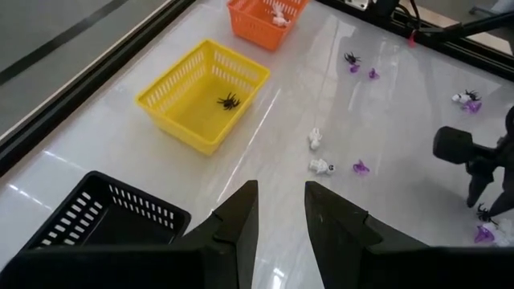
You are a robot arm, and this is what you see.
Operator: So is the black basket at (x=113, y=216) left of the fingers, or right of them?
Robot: Left.
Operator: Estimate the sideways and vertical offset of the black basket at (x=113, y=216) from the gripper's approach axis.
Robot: 170 millimeters left / 112 millimeters down.
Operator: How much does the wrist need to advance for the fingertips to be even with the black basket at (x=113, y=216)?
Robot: 142 millimeters.
